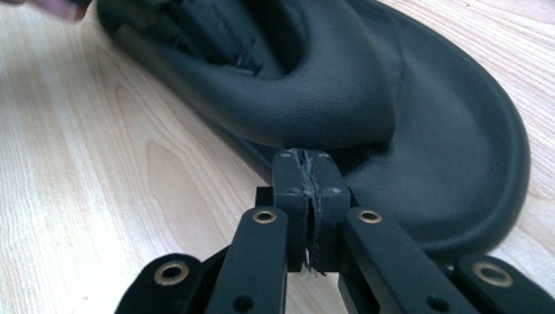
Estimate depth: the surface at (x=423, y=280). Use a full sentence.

In camera coordinates, the surface at (x=423, y=280) has a depth of 5.1 centimeters.

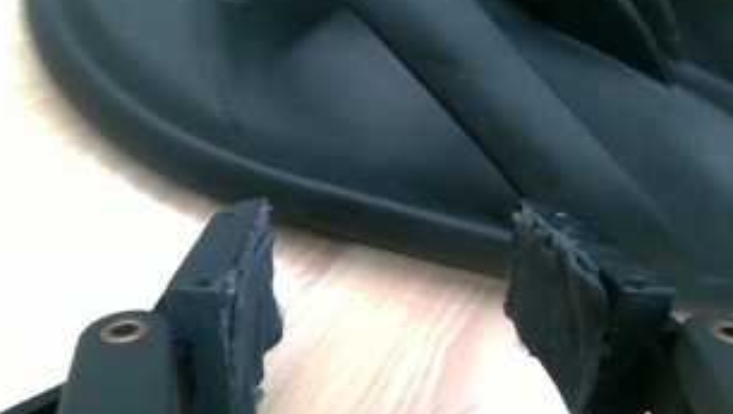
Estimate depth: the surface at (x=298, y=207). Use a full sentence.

In camera coordinates, the surface at (x=298, y=207) has a depth of 15.2 centimeters.

